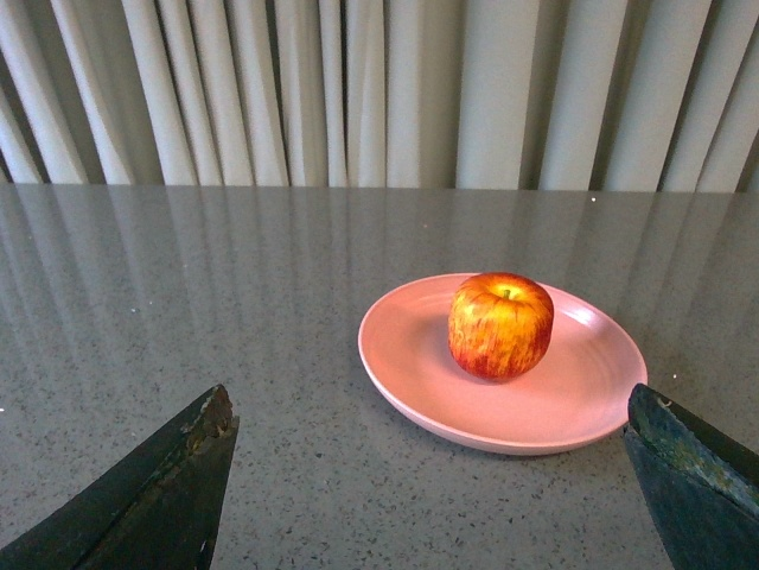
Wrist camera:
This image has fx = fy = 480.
If the plate seen at (x=565, y=404) were shoved to the right across the picture, would it head toward the edge or the middle?
A) the middle
B) the edge
B) the edge
Which way should the camera pan to bring the apple to the middle of the frame: left or right?
A) right
B) left
A) right
